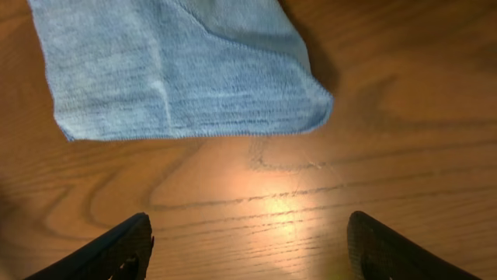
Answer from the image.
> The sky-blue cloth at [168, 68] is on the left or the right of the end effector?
left
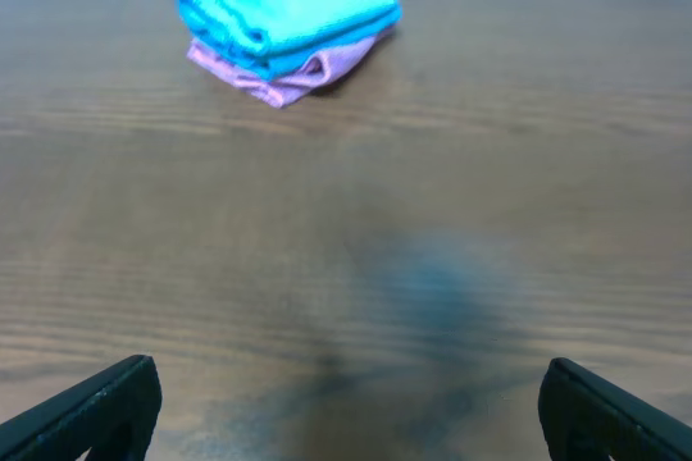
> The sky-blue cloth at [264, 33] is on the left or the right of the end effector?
left
